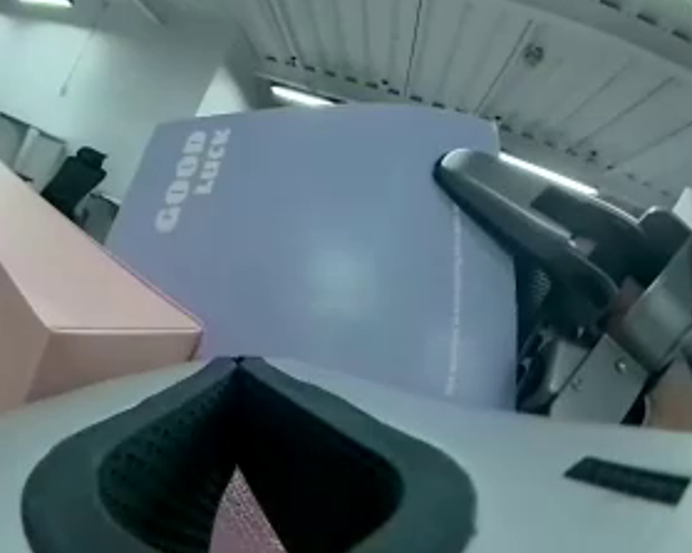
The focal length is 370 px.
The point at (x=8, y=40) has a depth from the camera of 2.825 m.
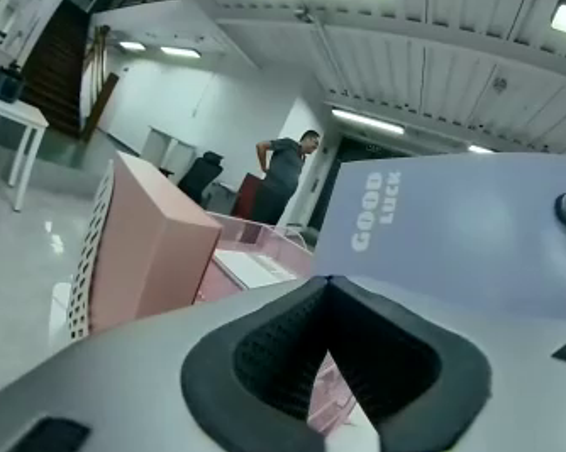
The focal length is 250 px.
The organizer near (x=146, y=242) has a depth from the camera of 0.224 m.
